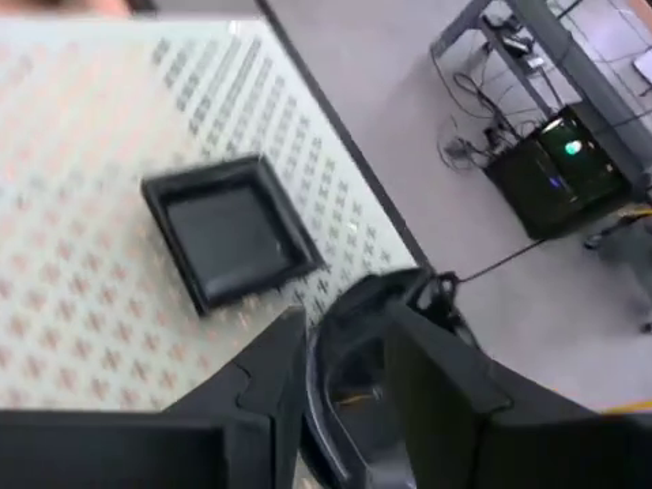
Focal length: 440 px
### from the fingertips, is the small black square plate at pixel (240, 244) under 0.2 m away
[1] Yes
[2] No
1

